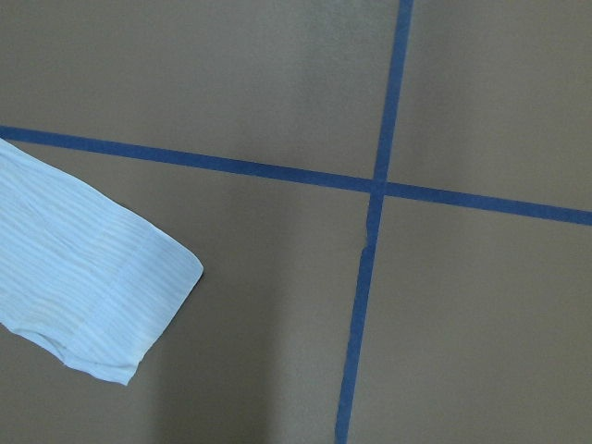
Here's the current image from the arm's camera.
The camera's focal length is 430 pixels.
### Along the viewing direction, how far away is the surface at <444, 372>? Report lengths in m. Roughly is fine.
0.30 m

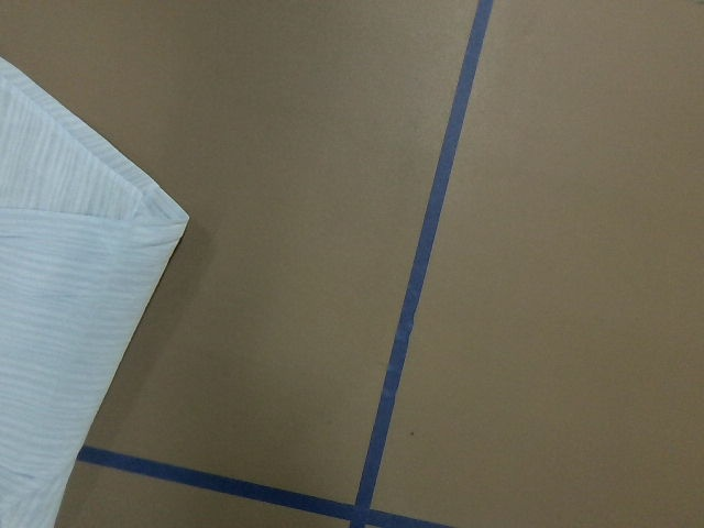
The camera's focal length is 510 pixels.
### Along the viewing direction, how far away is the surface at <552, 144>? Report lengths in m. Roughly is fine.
0.35 m

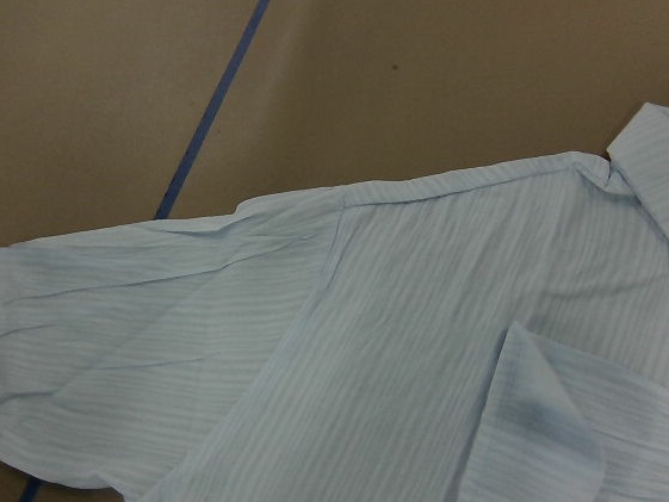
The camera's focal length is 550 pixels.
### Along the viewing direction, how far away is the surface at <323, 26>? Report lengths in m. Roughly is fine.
0.40 m

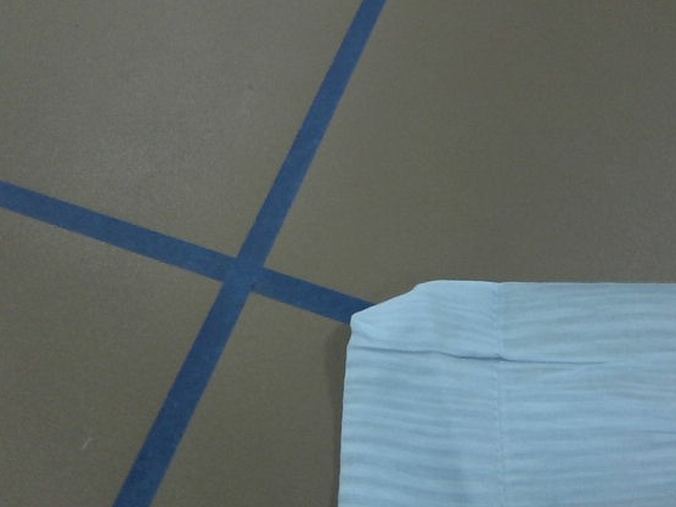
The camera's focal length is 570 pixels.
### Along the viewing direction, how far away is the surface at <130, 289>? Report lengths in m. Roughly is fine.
0.19 m

